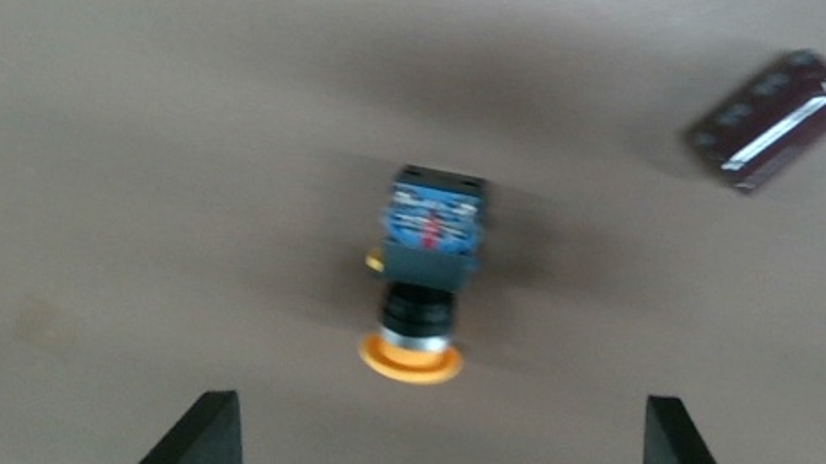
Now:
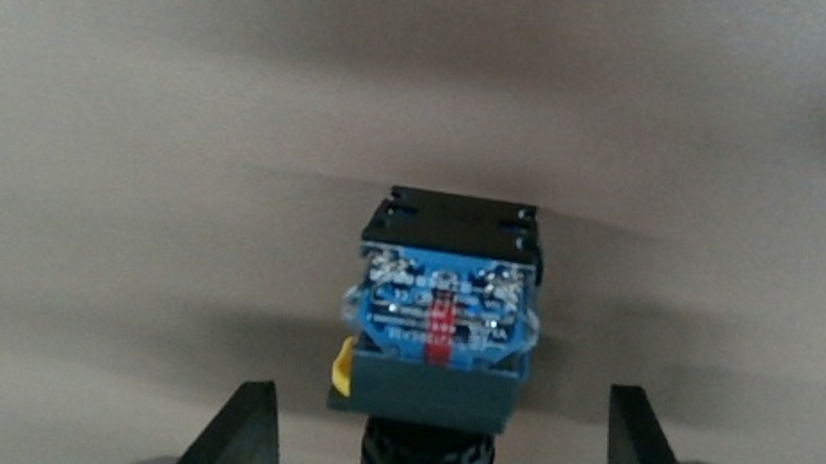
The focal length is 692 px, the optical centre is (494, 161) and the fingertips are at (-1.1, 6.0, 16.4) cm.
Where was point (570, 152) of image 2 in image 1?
[501, 148]
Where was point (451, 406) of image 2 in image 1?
[434, 274]
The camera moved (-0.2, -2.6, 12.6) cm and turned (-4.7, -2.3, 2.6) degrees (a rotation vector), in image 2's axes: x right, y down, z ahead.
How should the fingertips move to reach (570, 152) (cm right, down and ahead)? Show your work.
Match in image 1: (501, 148)
Lens distortion: small
Without the rotation = (501, 148) rotated by (4.7, 2.3, -2.6) degrees = (527, 90)
Disparity in y = 90 - 152 = -62 px
Pixels from centre = 90 - 161 = -71 px
Depth = (focal length · move down - pixels from centre · move ahead) / disparity = (692 · (-2.6) - (-71) · 12.6) / (-62) = (-1799.2 - (-894.6)) / (-62) = -904.6 / (-62) = 14.6 cm
Right of the camera = (x - centre x) · depth / focal length = (570 - 494) · 14.6 / 692 = 1.6 cm
Down from the camera = (y - centre y) · depth / focal length = (152 - 161) · 14.6 / 692 = -0.2 cm
Offset = (right, down, depth) - fingertips = (1.6, -0.2, 14.6) - (-1.1, 6.0, 16.4) = (2.7, -6.2, -1.8) cm
Is that point where the fingertips would close? no
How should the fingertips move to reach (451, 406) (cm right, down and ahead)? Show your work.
Match in image 1: (434, 274)
Lens distortion: small
Without the rotation = (434, 274) rotated by (4.7, 2.3, -2.6) degrees = (466, 218)
Disparity in y = 218 - 406 = -188 px
Pixels from centre = 218 - 161 = 57 px
Depth = (focal length · move down - pixels from centre · move ahead) / disparity = (692 · (-2.6) - 57 · 12.6) / (-188) = (-1799.2 - 718.2) / (-188) = -2517.4 / (-188) = 13.4 cm
Right of the camera = (x - centre x) · depth / focal length = (451 - 494) · 13.4 / 692 = -0.8 cm
Down from the camera = (y - centre y) · depth / focal length = (406 - 161) · 13.4 / 692 = 4.7 cm
Offset = (right, down, depth) - fingertips = (-0.8, 4.7, 13.4) - (-1.1, 6.0, 16.4) = (0.3, -1.3, -3.0) cm
Is that point where the fingertips would close? maybe
